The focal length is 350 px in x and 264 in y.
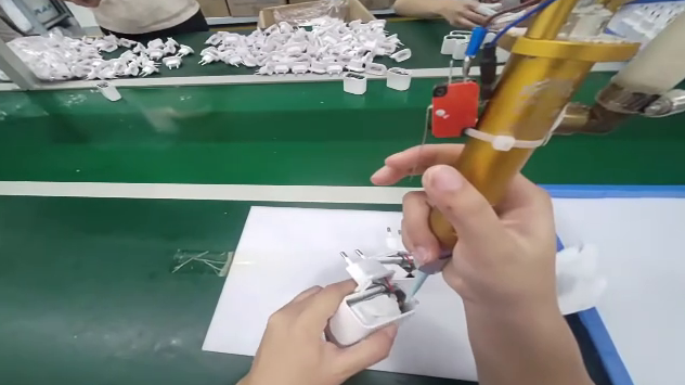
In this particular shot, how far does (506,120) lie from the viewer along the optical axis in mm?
143

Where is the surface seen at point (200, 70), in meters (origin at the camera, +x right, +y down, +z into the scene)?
(-0.353, -0.402, 0.839)

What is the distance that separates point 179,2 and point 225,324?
115.0 centimetres

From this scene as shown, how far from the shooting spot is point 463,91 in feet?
0.46

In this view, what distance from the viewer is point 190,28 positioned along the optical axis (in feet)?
3.60

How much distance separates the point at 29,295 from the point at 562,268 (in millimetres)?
638

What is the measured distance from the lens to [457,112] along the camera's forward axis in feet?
0.48

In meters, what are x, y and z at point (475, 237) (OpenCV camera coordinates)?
(0.055, 0.026, 0.158)

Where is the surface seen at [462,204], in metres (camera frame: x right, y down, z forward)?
(0.048, 0.007, 0.152)

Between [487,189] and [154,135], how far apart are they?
70.9cm

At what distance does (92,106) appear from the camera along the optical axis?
0.75m

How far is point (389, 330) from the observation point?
25.1 centimetres

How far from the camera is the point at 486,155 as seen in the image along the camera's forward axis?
158mm

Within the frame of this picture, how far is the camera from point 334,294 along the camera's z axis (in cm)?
25.4

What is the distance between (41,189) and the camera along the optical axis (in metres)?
0.52
